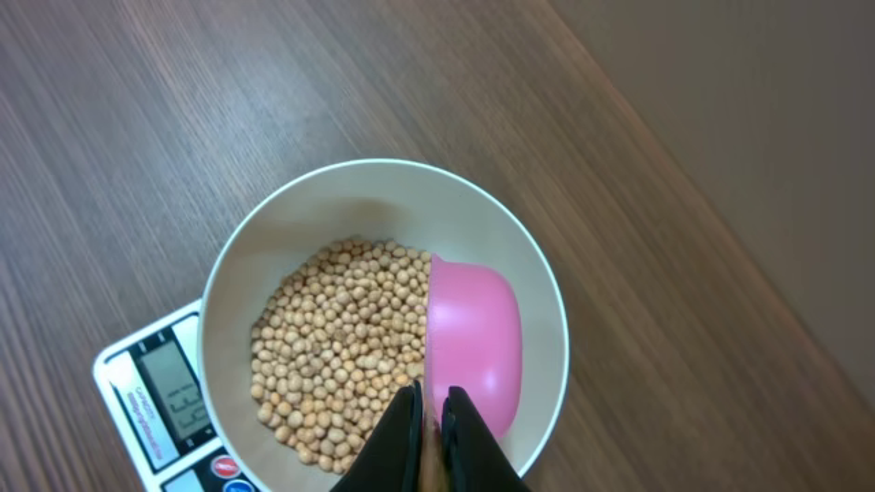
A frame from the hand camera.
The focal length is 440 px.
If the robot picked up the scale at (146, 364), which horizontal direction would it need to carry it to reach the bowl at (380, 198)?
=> right
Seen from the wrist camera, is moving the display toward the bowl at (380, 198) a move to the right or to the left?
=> right
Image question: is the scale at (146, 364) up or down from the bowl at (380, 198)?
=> down
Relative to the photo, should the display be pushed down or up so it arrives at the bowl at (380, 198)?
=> up
